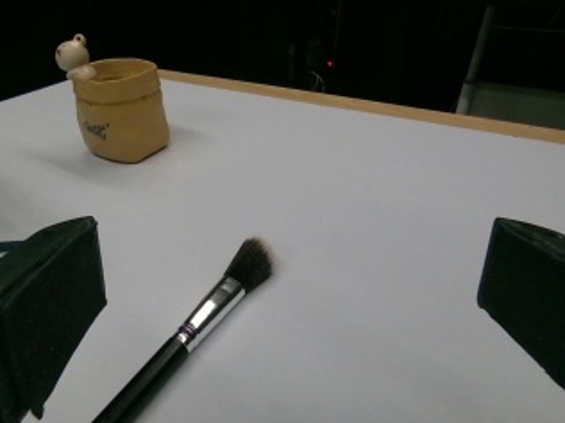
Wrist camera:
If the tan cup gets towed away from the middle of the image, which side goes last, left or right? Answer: Right.
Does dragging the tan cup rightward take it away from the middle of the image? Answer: No.
